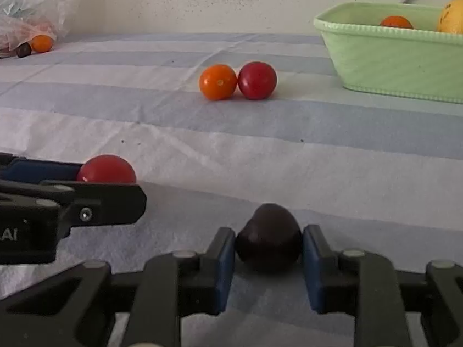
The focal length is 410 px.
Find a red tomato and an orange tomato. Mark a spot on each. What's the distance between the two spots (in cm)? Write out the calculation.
Red tomato: pixel (258, 79), depth ≈ 29.6 cm
Orange tomato: pixel (218, 81), depth ≈ 29.7 cm
Difference across the image ≈ 2.9 cm
Depth difference = 29.7 − 29.6 = 0.1 cm
Total distance = √(difference across the image² + depth difference²) = √(2.9² + 0.1²) = 2.9 cm
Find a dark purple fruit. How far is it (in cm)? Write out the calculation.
Position in the image: (270, 240)
Edges: (252, 268), (291, 215)
Size in the image = √((291 − 252)² + (268 − 215)²) = 66 px
Actual size ≈ 2.4 cm
Depth = focal length × actual size ÷ size in the image = 410 × 2.4 ÷ 66 = 14.9 cm
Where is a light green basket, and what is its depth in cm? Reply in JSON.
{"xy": [429, 64], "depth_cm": 27.0}
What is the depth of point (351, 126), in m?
0.260
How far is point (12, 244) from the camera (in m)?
0.106
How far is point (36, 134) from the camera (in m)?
0.280
